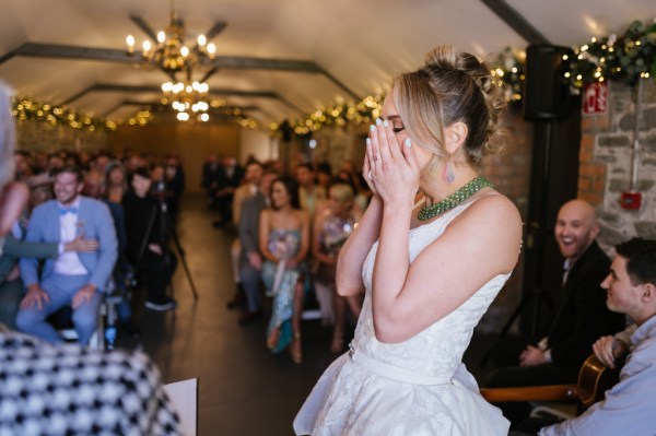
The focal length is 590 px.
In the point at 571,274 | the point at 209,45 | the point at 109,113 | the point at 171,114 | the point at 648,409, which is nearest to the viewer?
the point at 648,409

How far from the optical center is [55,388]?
0.71m

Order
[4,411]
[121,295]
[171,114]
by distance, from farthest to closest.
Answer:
[171,114], [121,295], [4,411]

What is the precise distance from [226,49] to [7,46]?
145 inches

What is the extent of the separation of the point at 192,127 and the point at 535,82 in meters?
21.1

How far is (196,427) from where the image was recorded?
6.42 ft

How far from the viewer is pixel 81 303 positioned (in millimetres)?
3799

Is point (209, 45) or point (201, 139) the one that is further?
point (201, 139)

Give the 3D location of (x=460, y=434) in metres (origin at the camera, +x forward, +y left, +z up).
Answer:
(1.32, -0.30, -0.49)

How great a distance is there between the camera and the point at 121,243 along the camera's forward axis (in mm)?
4926

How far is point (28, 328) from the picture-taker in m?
3.64

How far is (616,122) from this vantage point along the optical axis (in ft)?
12.7

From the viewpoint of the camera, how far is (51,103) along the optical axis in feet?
40.3

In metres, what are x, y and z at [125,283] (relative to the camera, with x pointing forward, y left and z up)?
(4.90, 1.69, -0.55)

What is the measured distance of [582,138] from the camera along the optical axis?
166 inches

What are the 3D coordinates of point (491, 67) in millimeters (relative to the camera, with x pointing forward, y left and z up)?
(1492, -415, 383)

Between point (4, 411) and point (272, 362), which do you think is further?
point (272, 362)

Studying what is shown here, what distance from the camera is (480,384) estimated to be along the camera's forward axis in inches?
155

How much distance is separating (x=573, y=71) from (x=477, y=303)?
3254 millimetres

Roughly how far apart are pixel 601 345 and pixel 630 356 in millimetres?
380

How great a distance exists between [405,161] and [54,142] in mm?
14009

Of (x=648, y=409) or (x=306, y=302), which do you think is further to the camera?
(x=306, y=302)

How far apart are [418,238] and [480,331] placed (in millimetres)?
4064
